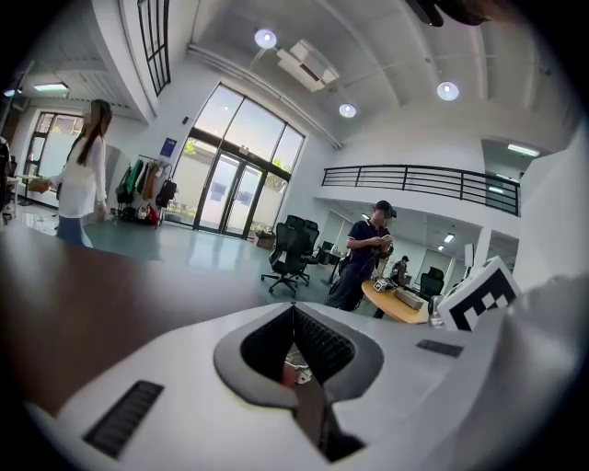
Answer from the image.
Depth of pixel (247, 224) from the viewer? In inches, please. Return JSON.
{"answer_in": 181.0}

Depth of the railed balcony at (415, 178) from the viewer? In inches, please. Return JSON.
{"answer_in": 117.0}

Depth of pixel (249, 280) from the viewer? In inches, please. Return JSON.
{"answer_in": 83.9}

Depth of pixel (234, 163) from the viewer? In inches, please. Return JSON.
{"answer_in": 149.0}

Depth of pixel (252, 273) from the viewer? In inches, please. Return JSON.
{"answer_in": 94.3}

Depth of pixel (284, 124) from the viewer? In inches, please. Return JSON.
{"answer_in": 169.4}

